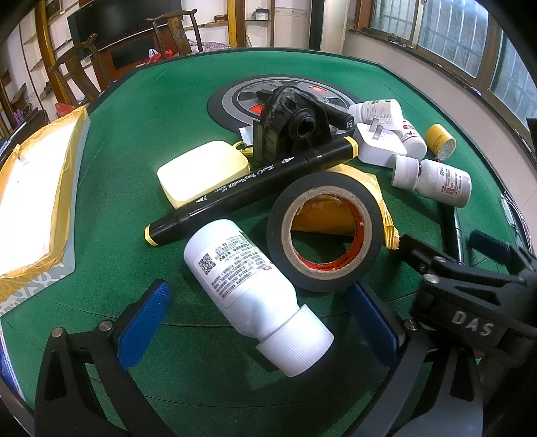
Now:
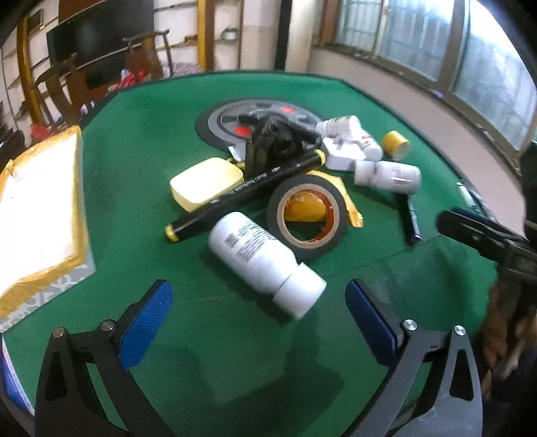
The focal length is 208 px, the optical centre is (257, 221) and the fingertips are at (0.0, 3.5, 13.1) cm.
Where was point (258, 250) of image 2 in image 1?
[241, 284]
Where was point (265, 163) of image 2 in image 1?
[276, 151]
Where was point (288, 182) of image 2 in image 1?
[303, 181]
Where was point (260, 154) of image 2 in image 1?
[269, 138]
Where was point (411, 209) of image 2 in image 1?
[457, 228]
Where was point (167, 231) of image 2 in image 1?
[146, 233]
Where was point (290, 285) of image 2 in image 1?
[285, 335]
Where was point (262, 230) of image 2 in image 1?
[253, 252]
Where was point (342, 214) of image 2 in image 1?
[375, 232]
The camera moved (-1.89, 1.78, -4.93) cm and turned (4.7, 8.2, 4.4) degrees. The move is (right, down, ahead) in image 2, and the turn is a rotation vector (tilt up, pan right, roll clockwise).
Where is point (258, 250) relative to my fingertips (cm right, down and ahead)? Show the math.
In image 1: (241, 284)
Lens distortion: small
Without the rotation = (241, 284) rotated by (-4.7, -8.2, -4.4) degrees = (215, 307)
Parallax in y = 307 − 250 = 57 px
Pixels from centre = 307 − 221 = 86 px
Depth = (focal length × move down − pixels from centre × move ahead) / parallax = (208 × 1.78 − 86 × (-4.93)) / 57 = (370.24 − (-423.98)) / 57 = 794.22 / 57 = 13.9 cm
Right of the camera = (x − centre x) × depth / focal length = (258 − 257) × 13.9 / 208 = 0.1 cm
Down from the camera = (y − centre y) × depth / focal length = (250 − 221) × 13.9 / 208 = 1.9 cm
Offset = (right, down, depth) − fingertips = (0.1, 1.9, 13.9) − (0.0, 3.5, 13.1) = (0.1, -1.6, 0.8) cm
Between the fingers? maybe
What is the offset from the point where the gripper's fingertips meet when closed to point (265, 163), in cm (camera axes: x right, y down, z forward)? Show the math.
In image 1: (276, 151)
Lens distortion: small
Without the rotation = (276, 151) rotated by (-4.7, -8.2, -4.4) degrees = (241, 170)
Parallax in x = 241 − 265 = -24 px
Pixels from centre = 241 − 257 = -16 px
Depth = (focal length × move right − pixels from centre × move ahead) / parallax = (208 × (-1.89) − (-16) × (-4.93)) / (-24) = (-393.12 − 78.88) / (-24) = -472 / (-24) = 19.7 cm
Right of the camera = (x − centre x) × depth / focal length = (265 − 257) × 19.7 / 208 = 0.8 cm
Down from the camera = (y − centre y) × depth / focal length = (163 − 221) × 19.7 / 208 = -5.5 cm
Offset = (right, down, depth) − fingertips = (0.8, -5.5, 19.7) − (0.0, 3.5, 13.1) = (0.8, -9.0, 6.6) cm
Between the fingers? no
